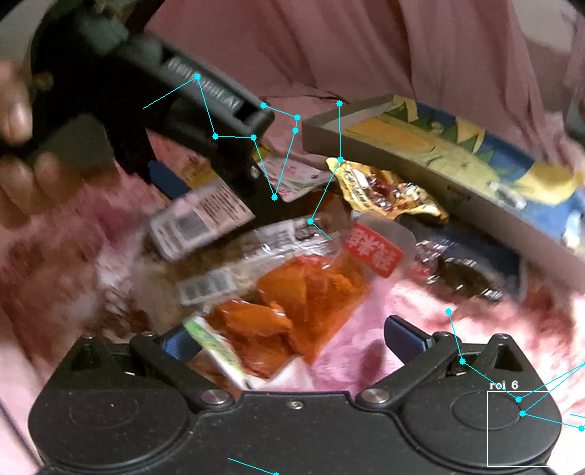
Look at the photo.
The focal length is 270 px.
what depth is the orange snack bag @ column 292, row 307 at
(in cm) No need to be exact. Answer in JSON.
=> {"answer_cm": 14}
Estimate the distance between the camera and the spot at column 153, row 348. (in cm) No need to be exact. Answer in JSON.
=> {"answer_cm": 8}
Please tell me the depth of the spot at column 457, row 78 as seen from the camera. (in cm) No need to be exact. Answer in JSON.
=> {"answer_cm": 42}
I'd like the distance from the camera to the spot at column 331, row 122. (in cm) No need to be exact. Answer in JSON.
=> {"answer_cm": 33}
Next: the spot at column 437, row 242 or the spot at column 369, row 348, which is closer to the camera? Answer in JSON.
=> {"answer": "spot at column 369, row 348"}
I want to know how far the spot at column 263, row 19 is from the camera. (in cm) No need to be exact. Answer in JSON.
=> {"answer_cm": 39}
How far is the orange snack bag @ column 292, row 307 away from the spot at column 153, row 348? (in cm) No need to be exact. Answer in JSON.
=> {"answer_cm": 7}
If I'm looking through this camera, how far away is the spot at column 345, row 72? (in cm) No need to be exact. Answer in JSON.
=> {"answer_cm": 45}
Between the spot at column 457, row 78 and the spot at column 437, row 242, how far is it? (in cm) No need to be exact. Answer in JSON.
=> {"answer_cm": 48}
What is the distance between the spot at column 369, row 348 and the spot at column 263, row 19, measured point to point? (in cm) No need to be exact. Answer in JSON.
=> {"answer_cm": 58}
